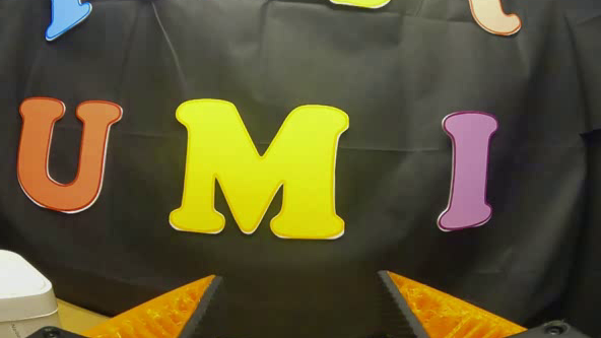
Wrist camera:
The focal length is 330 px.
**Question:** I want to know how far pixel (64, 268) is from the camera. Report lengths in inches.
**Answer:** 24.4 in

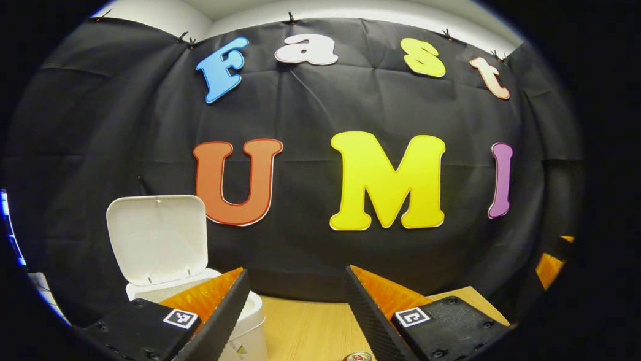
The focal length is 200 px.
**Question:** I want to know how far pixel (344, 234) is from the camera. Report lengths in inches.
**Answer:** 20.8 in

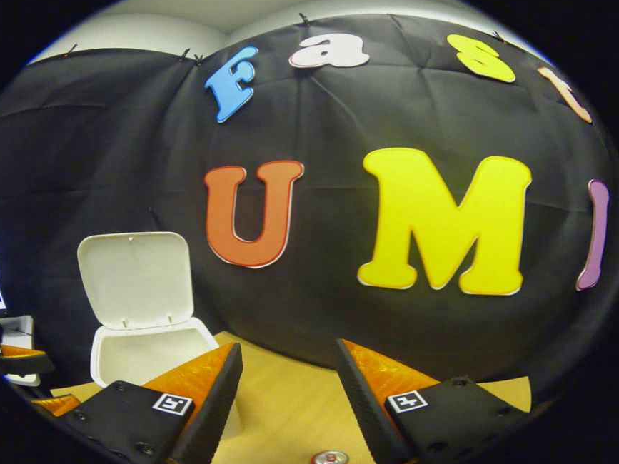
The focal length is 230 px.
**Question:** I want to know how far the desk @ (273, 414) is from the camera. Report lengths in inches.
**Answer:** 14.3 in

